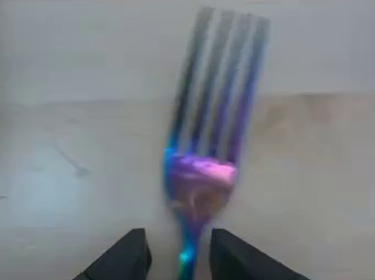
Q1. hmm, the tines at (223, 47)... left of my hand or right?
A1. right

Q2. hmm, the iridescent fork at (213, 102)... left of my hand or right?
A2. right

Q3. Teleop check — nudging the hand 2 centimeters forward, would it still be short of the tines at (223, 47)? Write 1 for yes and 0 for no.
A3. 1

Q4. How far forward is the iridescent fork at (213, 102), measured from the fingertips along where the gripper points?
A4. 1.2 inches

